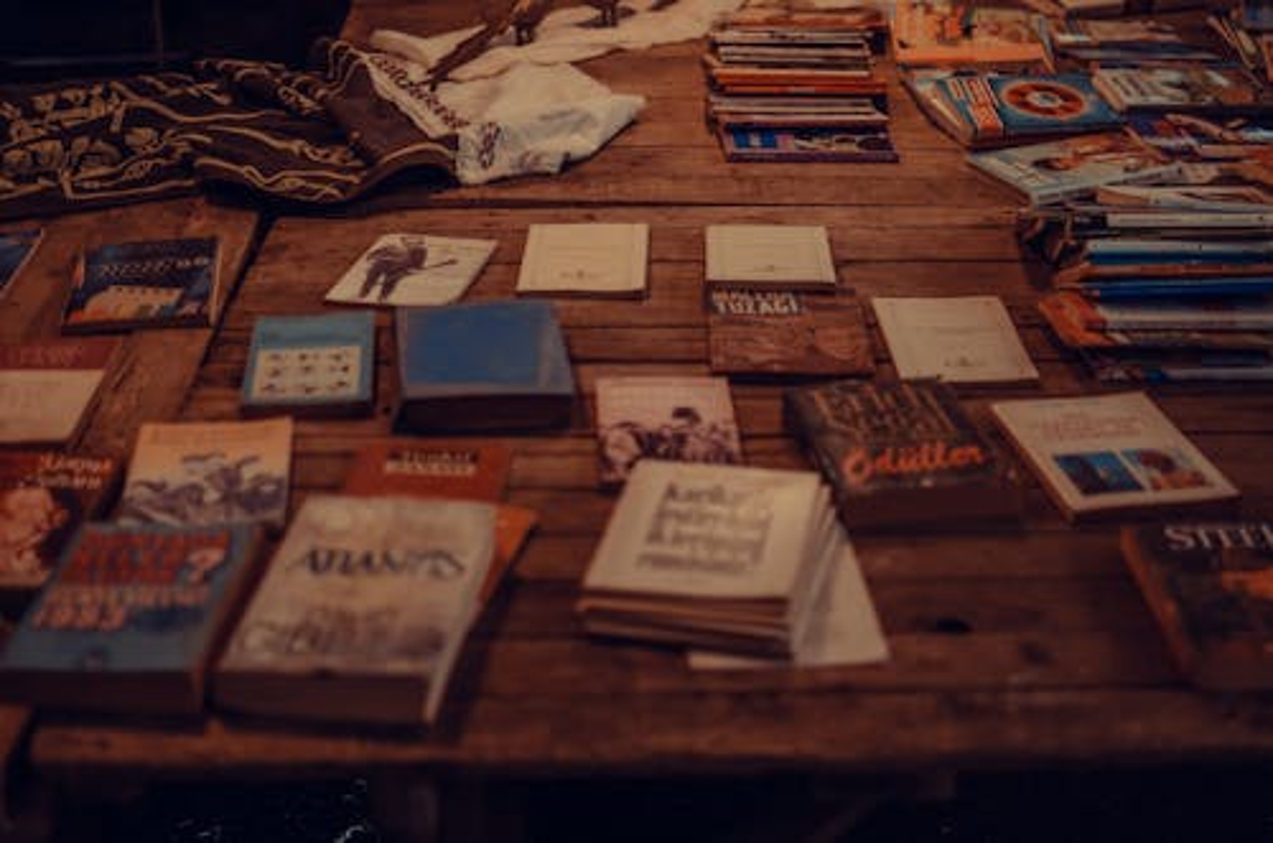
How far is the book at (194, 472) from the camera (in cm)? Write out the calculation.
Edge pixels: (127, 468), (291, 473)
Physical size ≈ 26.6 cm
Apparent size = √((291 - 127)² + (473 - 468)²) = 164 px
Focal length ≈ 1260 px
Distance from the camera = focal length × physical size / apparent size = 1260 × 26.6 / 164 = 204.4 cm
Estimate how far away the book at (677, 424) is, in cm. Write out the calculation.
Edge pixels: (595, 431), (739, 431)
Physical size ≈ 25.0 cm
Apparent size = 739 - 595 = 144 px
Distance from the camera = focal length × physical size / apparent size = 1260 × 25.0 / 144 = 218.8 cm
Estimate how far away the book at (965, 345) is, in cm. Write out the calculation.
Edge pixels: (872, 300), (1038, 378)
Physical size ≈ 35.8 cm
Apparent size = √((1038 - 872)² + (378 - 300)²) = 183 px
Distance from the camera = focal length × physical size / apparent size = 1260 × 35.8 / 183 = 246.5 cm
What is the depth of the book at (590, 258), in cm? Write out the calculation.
Edge pixels: (521, 257), (648, 259)
Physical size ≈ 27.4 cm
Apparent size = √((648 - 521)² + (259 - 257)²) = 127 px
Distance from the camera = focal length × physical size / apparent size = 1260 × 27.4 / 127 = 271.8 cm
